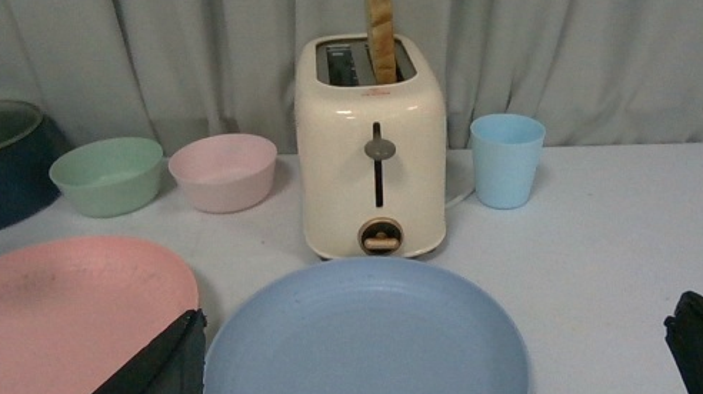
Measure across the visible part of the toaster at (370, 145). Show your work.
True span ≈ 12.6 cm
Edges: (298, 147), (445, 144)
Span in pixels = √((445 - 298)² + (147 - 144)²) = 147 px
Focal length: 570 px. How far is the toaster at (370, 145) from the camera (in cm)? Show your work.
Depth = focal length · true span / span in pixels = 570 · 12.6 / 147 = 48.9 cm
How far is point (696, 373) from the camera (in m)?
0.09
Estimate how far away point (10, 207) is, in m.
0.60
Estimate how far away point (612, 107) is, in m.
0.70
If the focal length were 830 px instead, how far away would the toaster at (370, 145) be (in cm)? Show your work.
Depth = focal length · true span / span in pixels = 830 · 12.6 / 147 = 71.1 cm
